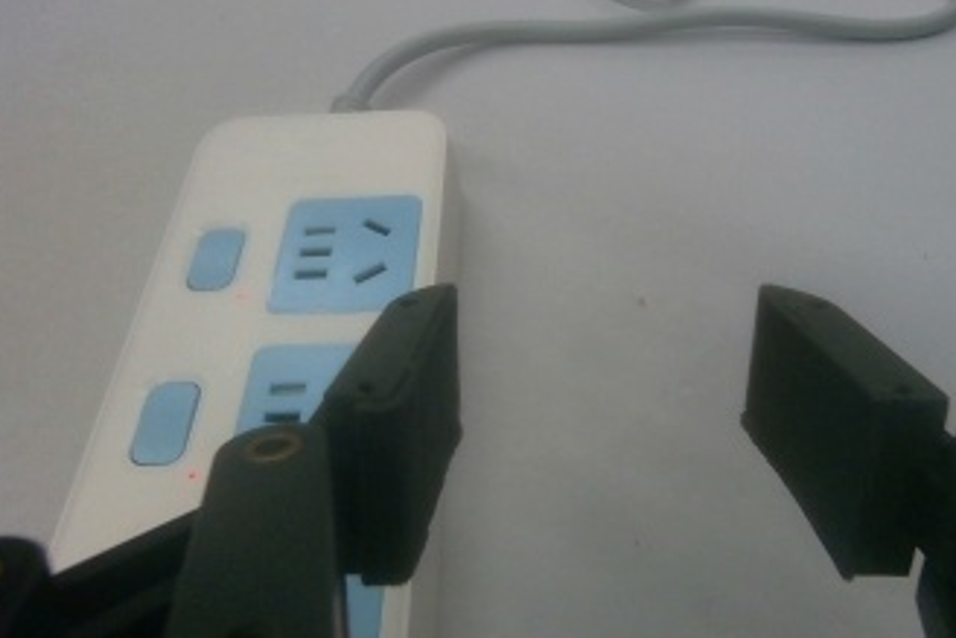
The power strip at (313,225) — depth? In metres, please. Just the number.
0.159
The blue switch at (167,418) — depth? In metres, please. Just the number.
0.133
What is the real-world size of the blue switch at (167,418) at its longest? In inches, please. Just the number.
0.7
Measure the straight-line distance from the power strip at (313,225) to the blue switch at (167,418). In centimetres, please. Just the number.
5.5
